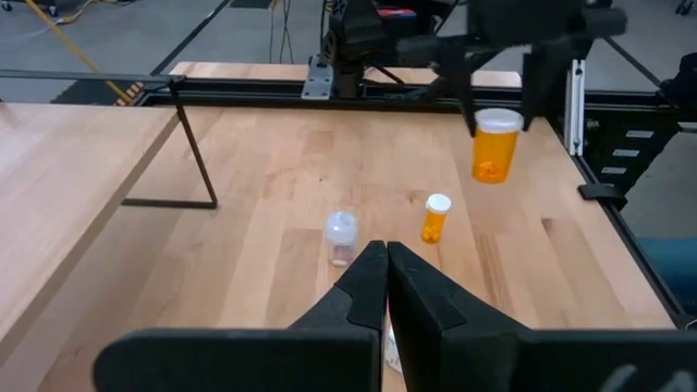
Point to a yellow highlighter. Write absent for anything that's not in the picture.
absent
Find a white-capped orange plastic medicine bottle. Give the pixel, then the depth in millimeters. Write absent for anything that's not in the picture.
(496, 147), 345 mm
